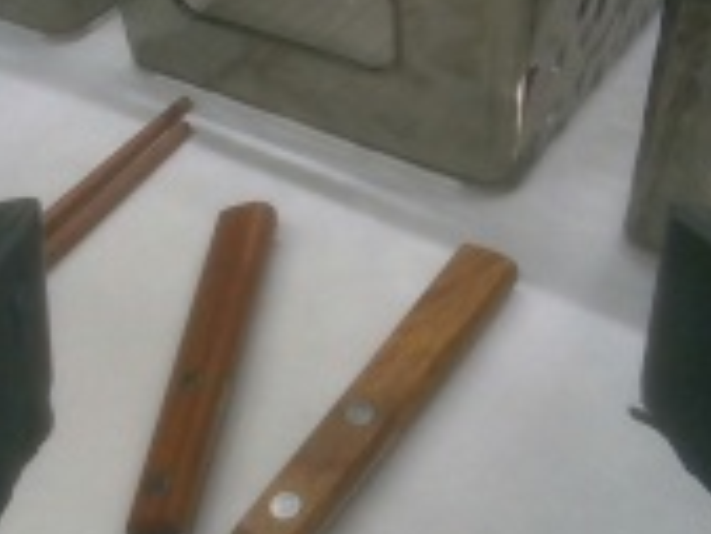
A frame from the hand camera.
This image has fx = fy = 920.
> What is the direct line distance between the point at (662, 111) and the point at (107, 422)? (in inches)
Roughly 5.8 in.
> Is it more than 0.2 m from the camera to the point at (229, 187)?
Yes
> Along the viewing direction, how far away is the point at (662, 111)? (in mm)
Roughly 217 mm from the viewpoint.
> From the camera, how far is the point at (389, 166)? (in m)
Its depth is about 0.276 m.
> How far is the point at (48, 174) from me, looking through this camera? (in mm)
Looks like 282 mm.
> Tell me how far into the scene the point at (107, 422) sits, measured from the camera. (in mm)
Estimated at 216 mm.
